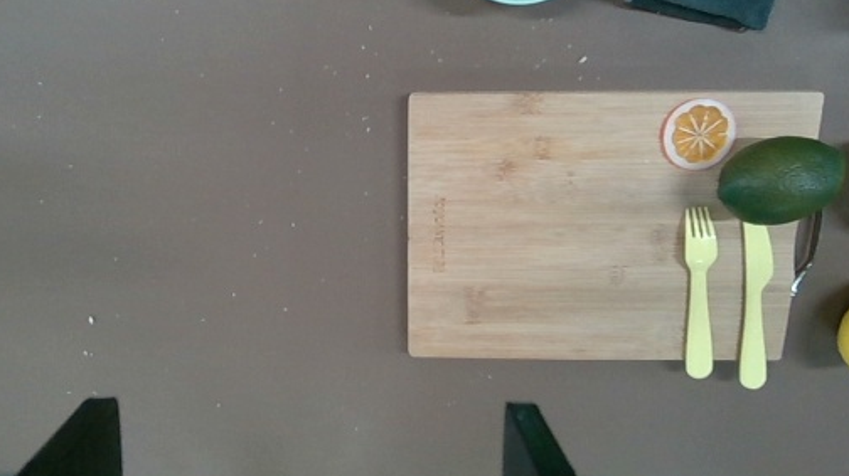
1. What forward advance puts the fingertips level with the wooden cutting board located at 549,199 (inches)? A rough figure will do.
About 15 in along the axis.
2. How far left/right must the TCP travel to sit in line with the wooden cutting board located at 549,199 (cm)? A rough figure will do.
Best guess: 17 cm right.
